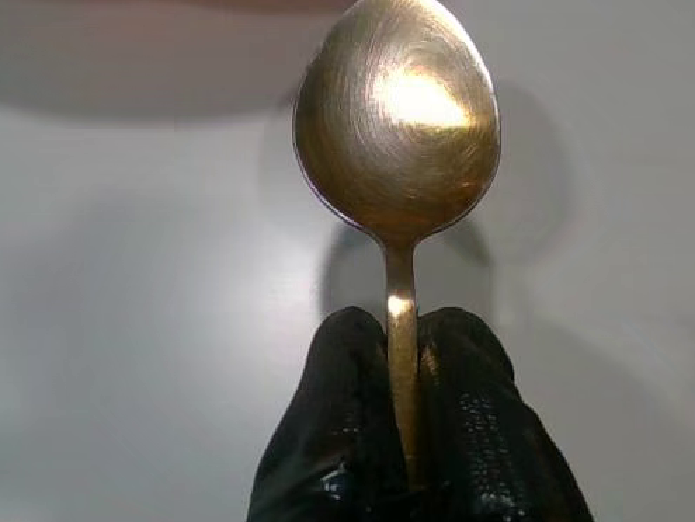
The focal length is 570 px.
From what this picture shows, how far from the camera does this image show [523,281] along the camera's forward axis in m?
0.14

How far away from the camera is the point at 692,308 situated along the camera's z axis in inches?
5.28

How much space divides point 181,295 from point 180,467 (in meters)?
0.04

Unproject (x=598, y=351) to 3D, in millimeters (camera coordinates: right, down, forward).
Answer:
(59, 21, 131)

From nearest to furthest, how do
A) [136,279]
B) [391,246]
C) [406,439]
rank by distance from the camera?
[406,439] → [391,246] → [136,279]

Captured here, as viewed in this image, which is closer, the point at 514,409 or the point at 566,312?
the point at 514,409

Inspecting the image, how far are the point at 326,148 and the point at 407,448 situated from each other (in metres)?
0.06

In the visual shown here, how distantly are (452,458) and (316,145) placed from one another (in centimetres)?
6.9

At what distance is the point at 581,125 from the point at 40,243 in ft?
0.49

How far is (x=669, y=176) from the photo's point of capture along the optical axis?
151 millimetres

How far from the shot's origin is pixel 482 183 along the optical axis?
0.11 m

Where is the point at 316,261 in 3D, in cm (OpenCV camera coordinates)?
(-0.8, 0.0, 14.4)

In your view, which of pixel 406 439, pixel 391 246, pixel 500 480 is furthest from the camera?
pixel 391 246

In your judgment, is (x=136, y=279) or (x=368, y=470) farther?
(x=136, y=279)

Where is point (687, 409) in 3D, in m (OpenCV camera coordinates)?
(0.075, 0.033, 0.123)

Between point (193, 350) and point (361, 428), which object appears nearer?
point (361, 428)

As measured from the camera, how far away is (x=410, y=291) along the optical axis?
0.10 metres

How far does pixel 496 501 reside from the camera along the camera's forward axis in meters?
0.06

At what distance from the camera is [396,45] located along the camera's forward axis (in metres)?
0.11

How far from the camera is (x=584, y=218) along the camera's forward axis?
0.15m

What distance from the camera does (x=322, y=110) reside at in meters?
0.11

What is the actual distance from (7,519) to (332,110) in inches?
4.37
